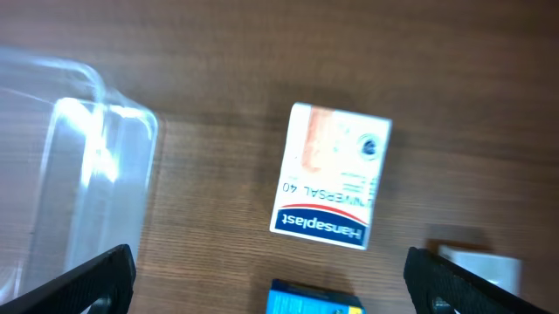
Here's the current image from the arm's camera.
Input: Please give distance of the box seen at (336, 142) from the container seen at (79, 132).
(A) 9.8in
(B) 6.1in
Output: A
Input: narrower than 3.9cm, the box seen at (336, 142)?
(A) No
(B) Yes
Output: A
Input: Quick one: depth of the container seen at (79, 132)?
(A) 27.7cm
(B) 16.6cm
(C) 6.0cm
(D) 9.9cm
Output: A
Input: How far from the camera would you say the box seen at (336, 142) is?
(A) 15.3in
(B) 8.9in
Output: B
